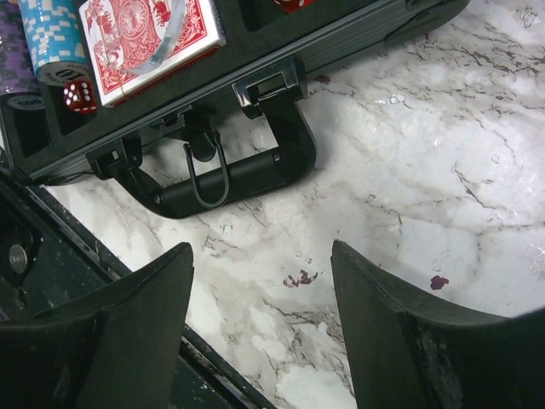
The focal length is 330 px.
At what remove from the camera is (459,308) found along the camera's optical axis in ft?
0.24

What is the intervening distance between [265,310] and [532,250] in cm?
16.1

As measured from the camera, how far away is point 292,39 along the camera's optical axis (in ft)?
0.52

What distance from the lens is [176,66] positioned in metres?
0.18

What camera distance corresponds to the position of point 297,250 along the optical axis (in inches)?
8.67

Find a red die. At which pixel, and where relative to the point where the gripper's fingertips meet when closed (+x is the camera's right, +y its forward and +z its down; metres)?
(79,95), offset (-0.130, 0.080, -0.096)

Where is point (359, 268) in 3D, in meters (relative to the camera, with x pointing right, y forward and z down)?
(0.027, 0.105, 0.020)

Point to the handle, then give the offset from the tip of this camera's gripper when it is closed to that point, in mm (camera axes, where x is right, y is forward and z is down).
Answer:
(248, 170), offset (-11, 56, -42)

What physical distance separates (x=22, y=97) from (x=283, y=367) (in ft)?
0.88

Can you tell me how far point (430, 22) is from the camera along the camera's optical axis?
16.1 cm

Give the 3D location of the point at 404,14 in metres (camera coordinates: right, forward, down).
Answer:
(0.058, 0.149, -0.087)

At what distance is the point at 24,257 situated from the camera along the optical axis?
33.7 centimetres

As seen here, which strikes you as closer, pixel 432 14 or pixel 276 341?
pixel 432 14

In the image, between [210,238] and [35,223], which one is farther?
[35,223]

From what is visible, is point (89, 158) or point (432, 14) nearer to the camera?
point (432, 14)

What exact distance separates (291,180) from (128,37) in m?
0.12

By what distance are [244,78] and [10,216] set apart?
321 mm

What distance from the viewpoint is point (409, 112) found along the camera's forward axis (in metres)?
0.19

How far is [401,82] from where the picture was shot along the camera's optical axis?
0.616 ft
